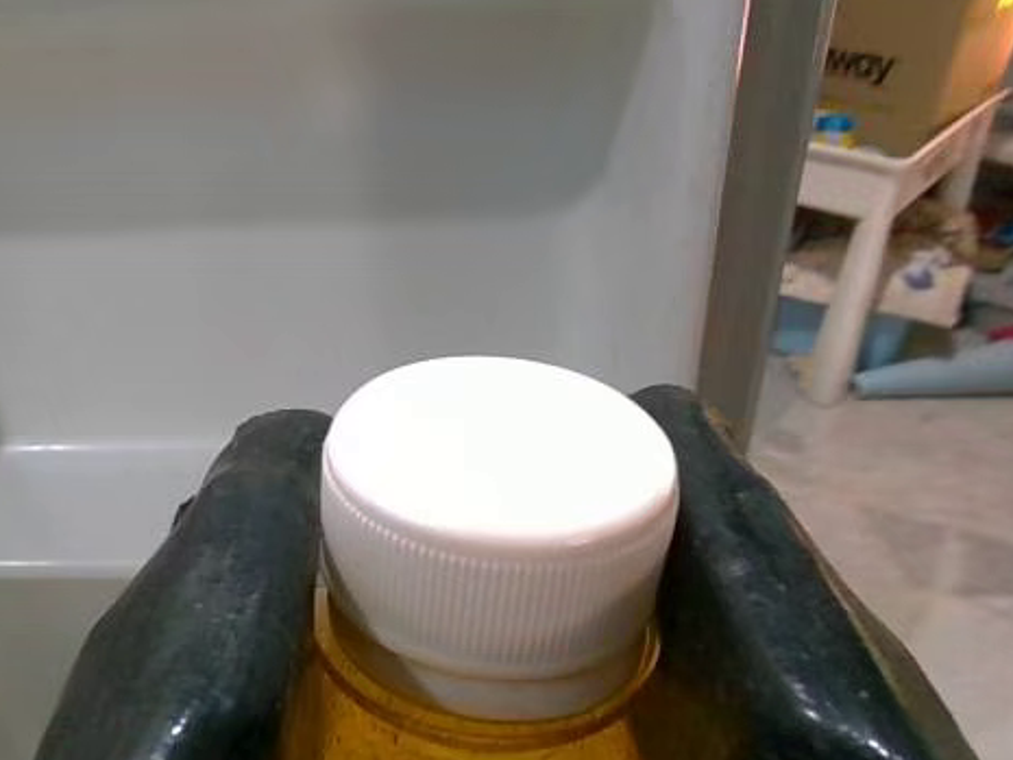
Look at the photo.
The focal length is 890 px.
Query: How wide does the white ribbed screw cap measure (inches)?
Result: 1.0
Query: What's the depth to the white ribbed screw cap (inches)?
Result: 2.5
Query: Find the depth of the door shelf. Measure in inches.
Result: 13.1
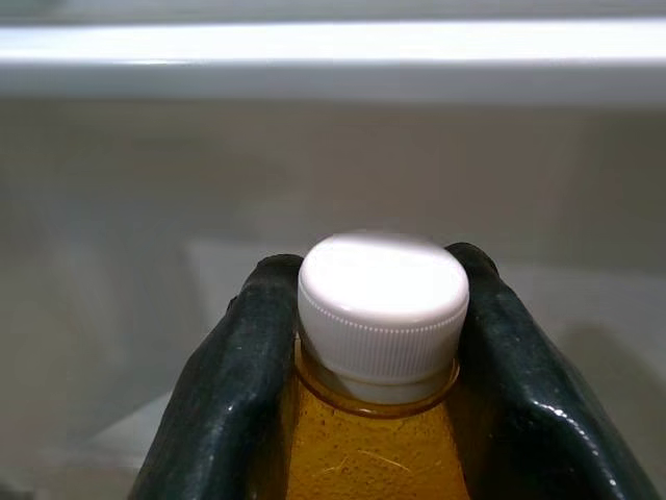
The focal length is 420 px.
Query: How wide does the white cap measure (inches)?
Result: 1.0
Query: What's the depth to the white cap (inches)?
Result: 2.4
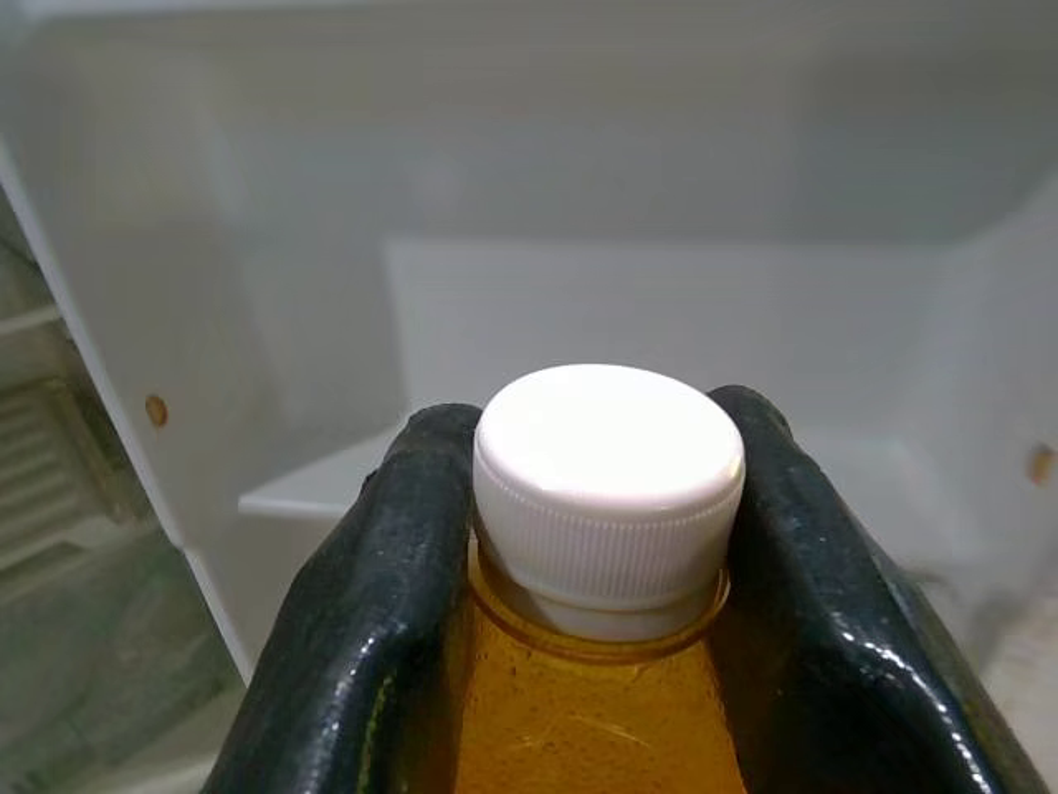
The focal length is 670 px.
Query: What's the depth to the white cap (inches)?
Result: 2.5
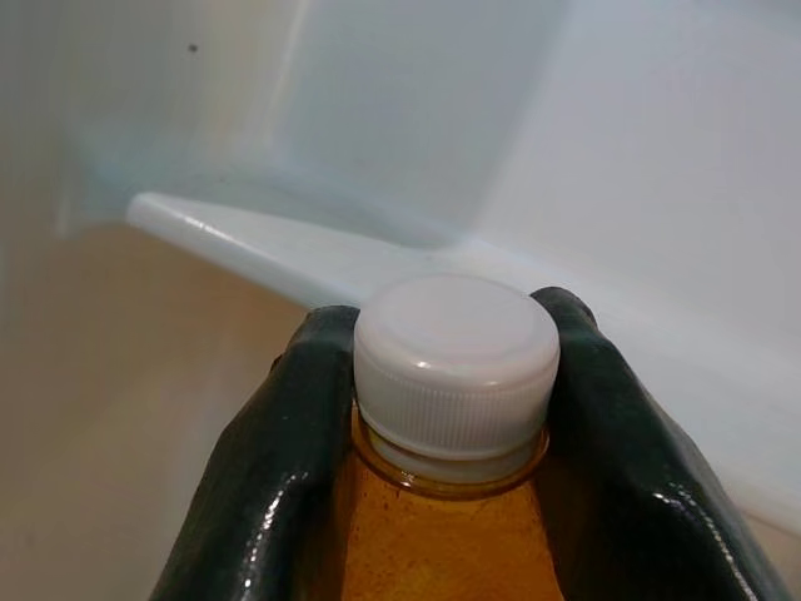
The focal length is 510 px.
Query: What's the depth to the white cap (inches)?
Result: 2.5
